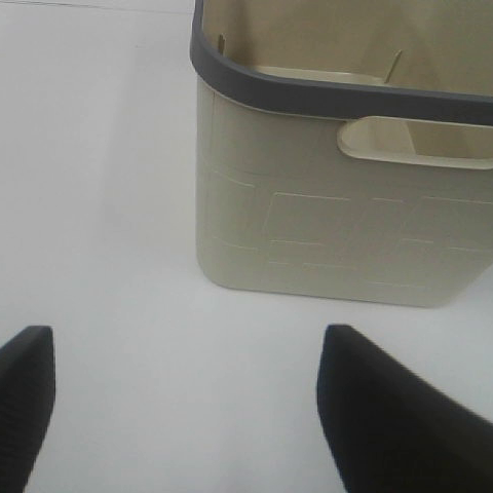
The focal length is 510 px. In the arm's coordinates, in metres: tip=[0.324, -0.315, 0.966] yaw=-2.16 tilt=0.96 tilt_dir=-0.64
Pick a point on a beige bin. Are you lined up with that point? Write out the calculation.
Beige bin: at (351, 227)
Where the gripper would land if lowered vertically: below the picture
Error right in the picture ≈ 0.119 m
Error up in the picture ≈ 0.140 m
Picture right, in the arm's axes = (cos(yaw), sin(yaw)) = (cos(-2.16), sin(-2.16)) = (-0.556, -0.831)
Picture up, in the arm's axes = (-sin(yaw), cos(yaw)) = (0.831, -0.556)
Move = error right × picture right + error up × picture up = 0.119 × (-0.556, -0.831) + 0.140 × (0.831, -0.556) = (0.050, -0.177) m
New position = tip + move = (0.324, -0.315) + (0.050, -0.177) = (0.374, -0.492) m
Length of the move = √(0.050² + (-0.177)²) = 0.184 m
Lined up (within 0.02 m)? 0.184 ≥ 0.02, so no
